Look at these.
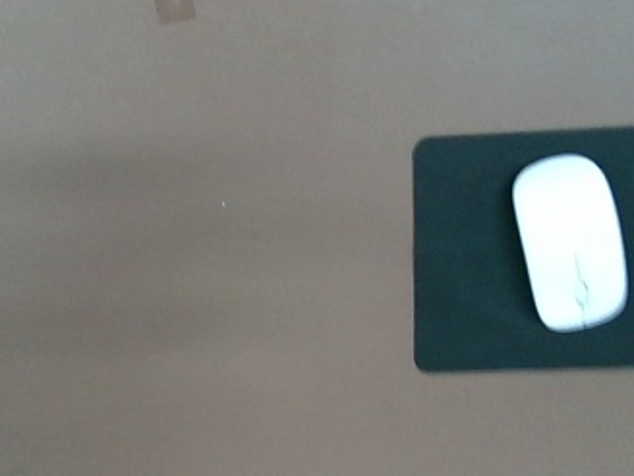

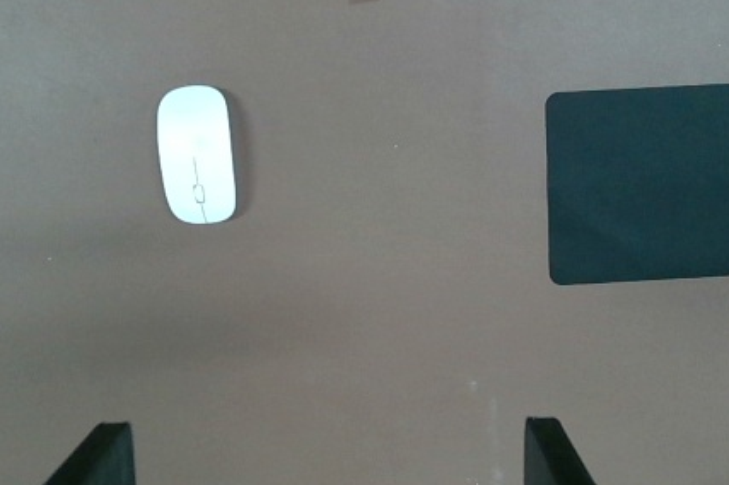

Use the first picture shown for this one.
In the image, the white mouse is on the right.
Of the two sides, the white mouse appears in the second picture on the left.
